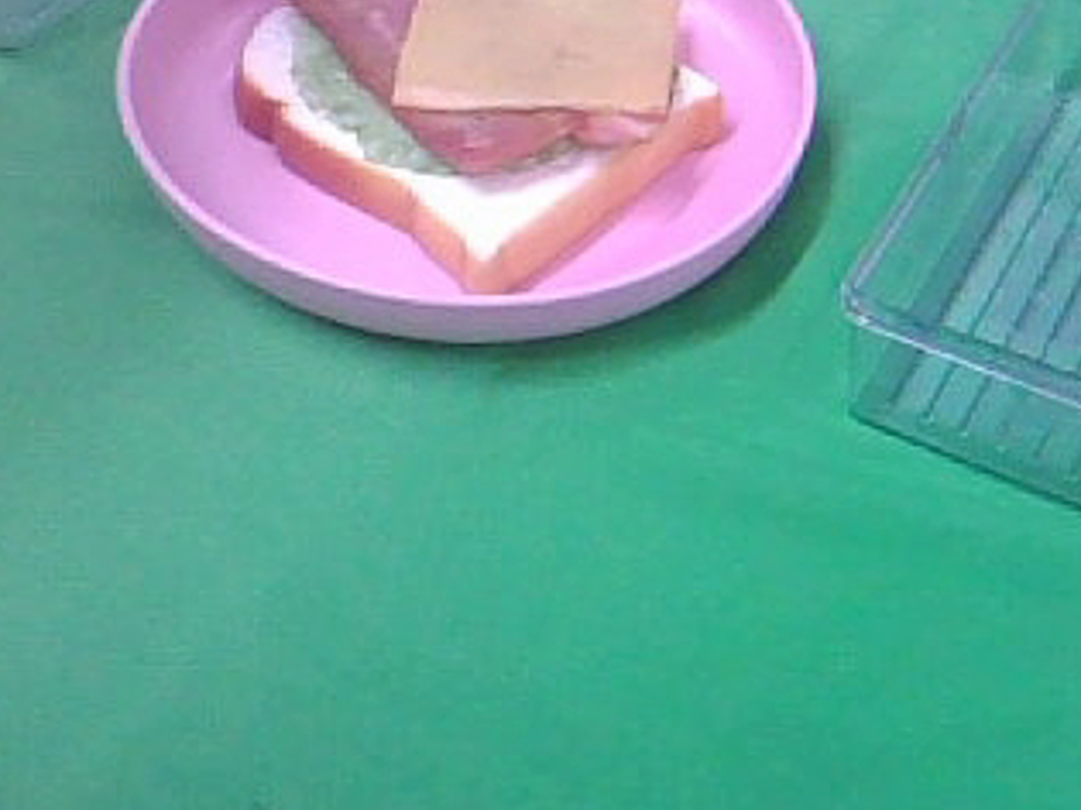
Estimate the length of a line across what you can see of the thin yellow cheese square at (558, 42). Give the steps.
Real size ≈ 7.8 cm
Opposite edges: (414, 20), (672, 60)
Size in pixels = √((672 − 414)² + (60 − 20)²) = 261 px
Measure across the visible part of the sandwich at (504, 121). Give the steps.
Real size ≈ 13.3 cm
Opposite edges: (242, 48), (668, 167)
Size in pixels = √((668 − 242)² + (167 − 48)²) = 442 px
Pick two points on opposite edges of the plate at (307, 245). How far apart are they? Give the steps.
Real size ≈ 20.0 cm
Opposite edges: (121, 106), (815, 106)
Size in pixels = 815 − 121 = 694 px
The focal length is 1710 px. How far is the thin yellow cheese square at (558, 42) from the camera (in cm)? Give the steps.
Distance from the camera = focal length × real size ÷ size in pixels = 1710 × 7.8 ÷ 261 = 51.1 cm
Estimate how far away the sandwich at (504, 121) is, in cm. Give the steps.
Distance from the camera = focal length × real size ÷ size in pixels = 1710 × 13.3 ÷ 442 = 51.5 cm
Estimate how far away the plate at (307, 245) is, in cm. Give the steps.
Distance from the camera = focal length × real size ÷ size in pixels = 1710 × 20.0 ÷ 694 = 49.3 cm
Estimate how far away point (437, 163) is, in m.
0.491
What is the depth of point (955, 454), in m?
0.467
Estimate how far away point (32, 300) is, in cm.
47.8
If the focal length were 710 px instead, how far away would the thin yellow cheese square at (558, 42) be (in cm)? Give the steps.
Distance from the camera = focal length × real size ÷ size in pixels = 710 × 7.8 ÷ 261 = 21.2 cm
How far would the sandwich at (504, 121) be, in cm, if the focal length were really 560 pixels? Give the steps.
Distance from the camera = focal length × real size ÷ size in pixels = 560 × 13.3 ÷ 442 = 16.9 cm
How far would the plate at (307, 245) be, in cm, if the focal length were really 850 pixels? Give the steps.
Distance from the camera = focal length × real size ÷ size in pixels = 850 × 20.0 ÷ 694 = 24.5 cm
